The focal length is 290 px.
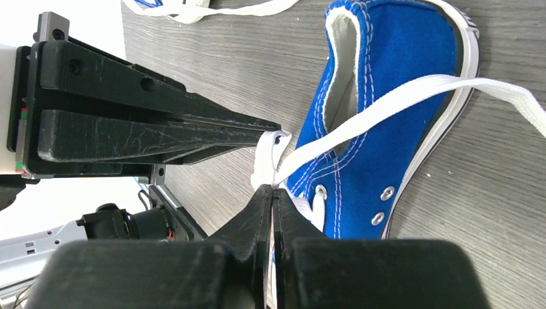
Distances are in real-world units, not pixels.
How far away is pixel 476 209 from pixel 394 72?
95mm

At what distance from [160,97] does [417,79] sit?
0.124 m

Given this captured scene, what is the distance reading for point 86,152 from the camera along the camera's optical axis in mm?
134

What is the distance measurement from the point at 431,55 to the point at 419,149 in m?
0.047

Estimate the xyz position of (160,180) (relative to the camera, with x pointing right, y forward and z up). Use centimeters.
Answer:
(-8.2, 21.1, -1.9)

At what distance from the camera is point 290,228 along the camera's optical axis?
0.286ft

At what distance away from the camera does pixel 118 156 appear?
145 mm

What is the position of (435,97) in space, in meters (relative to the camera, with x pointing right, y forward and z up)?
(0.070, 0.123, 0.024)

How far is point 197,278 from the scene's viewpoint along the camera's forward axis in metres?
0.032

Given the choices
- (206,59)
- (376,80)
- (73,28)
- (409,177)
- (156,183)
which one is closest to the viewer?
(376,80)

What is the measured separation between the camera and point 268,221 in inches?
3.84

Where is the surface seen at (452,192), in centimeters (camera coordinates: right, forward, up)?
(10.0, 15.8, -2.1)

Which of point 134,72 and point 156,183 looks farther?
point 156,183

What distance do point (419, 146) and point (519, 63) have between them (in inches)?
2.18

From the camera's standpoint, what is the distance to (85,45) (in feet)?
0.482

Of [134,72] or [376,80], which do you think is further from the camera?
[134,72]

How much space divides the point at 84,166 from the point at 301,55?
166 millimetres

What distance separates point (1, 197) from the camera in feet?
0.734

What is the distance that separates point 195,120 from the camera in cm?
16.5

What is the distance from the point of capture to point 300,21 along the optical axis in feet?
0.728

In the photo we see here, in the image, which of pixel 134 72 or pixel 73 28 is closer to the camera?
pixel 134 72

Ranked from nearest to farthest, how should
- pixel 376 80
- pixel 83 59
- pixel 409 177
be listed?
1. pixel 376 80
2. pixel 83 59
3. pixel 409 177

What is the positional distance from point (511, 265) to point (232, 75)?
273mm
